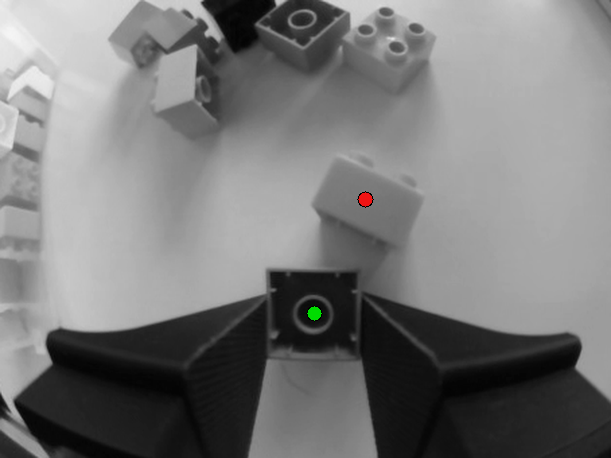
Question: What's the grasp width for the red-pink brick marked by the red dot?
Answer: Approx. 0.020 m

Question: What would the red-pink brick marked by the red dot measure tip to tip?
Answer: Approx. 0.031 m

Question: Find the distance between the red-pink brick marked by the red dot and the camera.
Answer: Approx. 0.093 m

